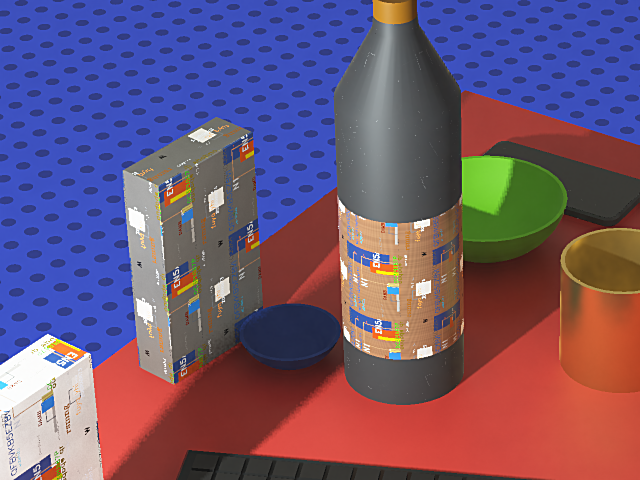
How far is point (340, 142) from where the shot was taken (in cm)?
190.6

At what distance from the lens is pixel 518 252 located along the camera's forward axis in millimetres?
2118

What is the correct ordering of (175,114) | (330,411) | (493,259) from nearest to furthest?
(330,411)
(493,259)
(175,114)

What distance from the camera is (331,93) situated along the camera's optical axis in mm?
4130

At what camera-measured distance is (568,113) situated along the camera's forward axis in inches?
159.57

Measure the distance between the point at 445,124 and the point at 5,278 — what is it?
192.4 cm

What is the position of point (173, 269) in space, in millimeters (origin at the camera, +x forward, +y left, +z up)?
(1978, 105, -21)

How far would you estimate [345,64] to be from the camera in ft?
13.79

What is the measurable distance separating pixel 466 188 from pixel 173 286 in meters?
0.32

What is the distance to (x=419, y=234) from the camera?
6.292 feet

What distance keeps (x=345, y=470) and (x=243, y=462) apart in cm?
7.2

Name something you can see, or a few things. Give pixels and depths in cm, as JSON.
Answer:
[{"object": "box", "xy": [193, 247], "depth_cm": 198.6}, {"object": "bottle", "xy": [400, 213], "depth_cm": 190.7}]

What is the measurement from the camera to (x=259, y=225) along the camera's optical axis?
3.83 meters

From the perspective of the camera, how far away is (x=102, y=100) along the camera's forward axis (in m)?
4.14

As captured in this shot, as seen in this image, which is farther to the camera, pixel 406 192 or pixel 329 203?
pixel 329 203

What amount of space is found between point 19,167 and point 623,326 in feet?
6.97

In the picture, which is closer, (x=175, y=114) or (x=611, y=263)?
(x=611, y=263)

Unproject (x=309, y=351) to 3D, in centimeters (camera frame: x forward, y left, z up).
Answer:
(204.9, 0.8, -8.3)
